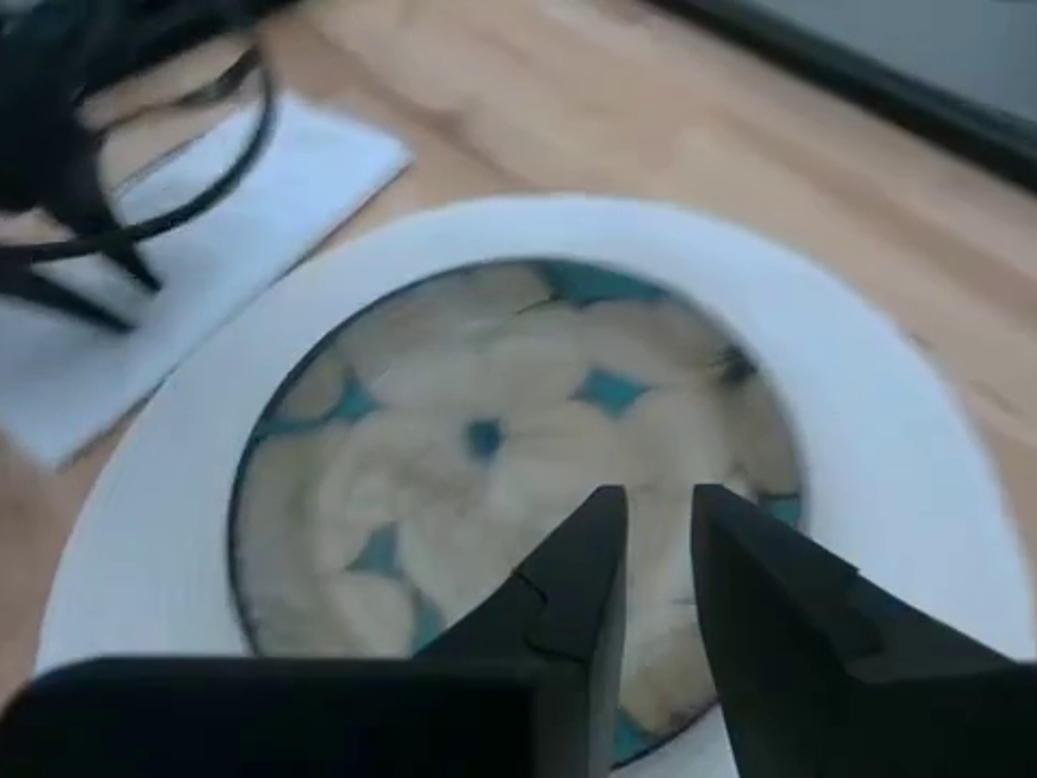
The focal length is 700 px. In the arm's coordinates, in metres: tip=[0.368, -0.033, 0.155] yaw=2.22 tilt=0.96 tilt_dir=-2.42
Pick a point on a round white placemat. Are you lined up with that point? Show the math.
Round white placemat: at (904, 504)
Going straight down, the gripper lands at: (664, 694)
Gap right in the picture ≈ 0.098 m
Gap up in the picture ≈ 0.073 m
Picture right, in the arm's axes = (cos(yaw), sin(yaw)) = (cos(2.22), sin(2.22)) = (-0.605, 0.797)
Picture up, in the arm's axes = (-sin(yaw), cos(yaw)) = (-0.797, -0.605)
Move = gap right × picture right + gap up × picture up = 0.098 × (-0.605, 0.797) + 0.073 × (-0.797, -0.605) = (-0.117, 0.034) m
New position = tip + move = (0.368, -0.033) + (-0.117, 0.034) = (0.251, 0.001) m
Length of the move = √((-0.117)² + 0.034²) = 0.122 m
Lined up (within 0.02 m)? 0.122 ≥ 0.02, so no
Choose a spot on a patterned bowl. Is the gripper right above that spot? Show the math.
Patterned bowl: at (530, 381)
Going straight down, the gripper lands at: (664, 694)
Gap right in the picture ≈ -0.051 m
Gap up in the picture ≈ 0.129 m
Picture right, in the arm's axes = (cos(yaw), sin(yaw)) = (cos(2.22), sin(2.22)) = (-0.605, 0.797)
Picture up, in the arm's axes = (-sin(yaw), cos(yaw)) = (-0.797, -0.605)
Move = gap right × picture right + gap up × picture up = -0.051 × (-0.605, 0.797) + 0.129 × (-0.797, -0.605) = (-0.072, -0.119) m
New position = tip + move = (0.368, -0.033) + (-0.072, -0.119) = (0.296, -0.152) m
Length of the move = √((-0.072)² + (-0.119)²) = 0.139 m
Lined up (within 0.02 m)? 0.139 ≥ 0.02, so no
